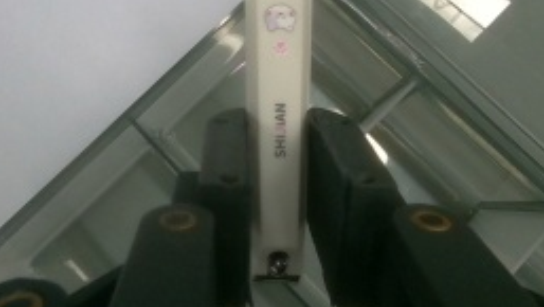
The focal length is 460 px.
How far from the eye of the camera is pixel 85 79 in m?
0.17

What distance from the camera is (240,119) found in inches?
3.67

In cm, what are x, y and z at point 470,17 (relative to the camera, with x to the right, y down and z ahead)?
(7.2, -5.0, 17.0)

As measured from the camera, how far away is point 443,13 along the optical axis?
0.556 ft

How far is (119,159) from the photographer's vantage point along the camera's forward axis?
0.16 meters

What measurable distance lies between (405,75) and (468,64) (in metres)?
0.02

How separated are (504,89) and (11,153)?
7.06 inches

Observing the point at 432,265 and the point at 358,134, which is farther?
the point at 358,134

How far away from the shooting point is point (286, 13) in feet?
0.28

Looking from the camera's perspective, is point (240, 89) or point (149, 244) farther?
point (240, 89)

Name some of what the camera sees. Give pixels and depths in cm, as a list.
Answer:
- lid (528, 41): 17.1 cm
- slim white nail clipper (278, 115): 8.8 cm

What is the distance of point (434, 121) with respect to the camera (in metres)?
0.17

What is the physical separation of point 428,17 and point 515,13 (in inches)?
1.26

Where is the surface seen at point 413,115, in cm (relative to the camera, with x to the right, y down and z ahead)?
(5.0, -1.4, 16.8)

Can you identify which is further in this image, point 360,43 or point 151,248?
point 360,43

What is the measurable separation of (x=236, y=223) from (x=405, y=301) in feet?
0.09

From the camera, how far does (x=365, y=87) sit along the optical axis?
0.17 m

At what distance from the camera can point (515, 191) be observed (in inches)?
6.57
